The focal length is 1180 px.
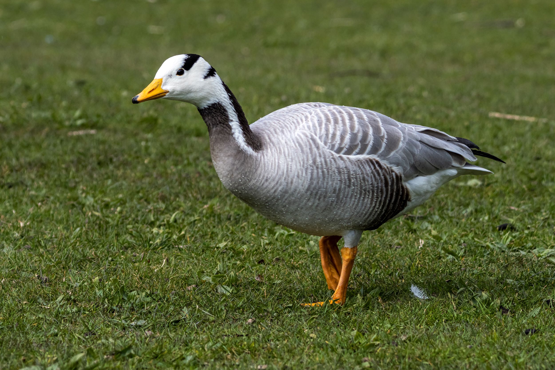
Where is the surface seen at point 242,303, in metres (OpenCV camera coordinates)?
(-0.27, 0.91, 9.10)

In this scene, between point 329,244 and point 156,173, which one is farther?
point 156,173

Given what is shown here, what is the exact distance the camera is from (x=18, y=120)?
17.4 metres

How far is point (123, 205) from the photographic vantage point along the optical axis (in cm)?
1270

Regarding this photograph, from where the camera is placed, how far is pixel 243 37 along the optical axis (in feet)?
105

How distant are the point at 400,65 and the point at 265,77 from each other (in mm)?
4341

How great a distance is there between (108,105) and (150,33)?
1347 centimetres

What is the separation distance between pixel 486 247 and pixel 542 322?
2832mm

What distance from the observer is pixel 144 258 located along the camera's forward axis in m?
10.6

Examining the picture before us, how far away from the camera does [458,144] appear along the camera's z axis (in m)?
9.80

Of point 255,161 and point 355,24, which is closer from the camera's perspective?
point 255,161

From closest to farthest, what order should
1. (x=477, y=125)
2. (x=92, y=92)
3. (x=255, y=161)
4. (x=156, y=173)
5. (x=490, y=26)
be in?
(x=255, y=161) < (x=156, y=173) < (x=477, y=125) < (x=92, y=92) < (x=490, y=26)

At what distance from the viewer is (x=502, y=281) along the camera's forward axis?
982 cm

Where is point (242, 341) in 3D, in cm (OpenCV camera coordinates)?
(-23, 105, 787)

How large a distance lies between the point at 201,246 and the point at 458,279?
2572mm

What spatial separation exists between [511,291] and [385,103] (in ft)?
34.4

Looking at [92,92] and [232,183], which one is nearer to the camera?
[232,183]

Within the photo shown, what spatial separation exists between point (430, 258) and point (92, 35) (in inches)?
909

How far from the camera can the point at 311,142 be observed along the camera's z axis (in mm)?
8398

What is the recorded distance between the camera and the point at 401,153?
9.02 m

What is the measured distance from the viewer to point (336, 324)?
855 cm

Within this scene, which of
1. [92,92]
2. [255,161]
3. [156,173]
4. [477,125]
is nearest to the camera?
[255,161]

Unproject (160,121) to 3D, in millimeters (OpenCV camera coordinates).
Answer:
(-1799, -967, 18125)
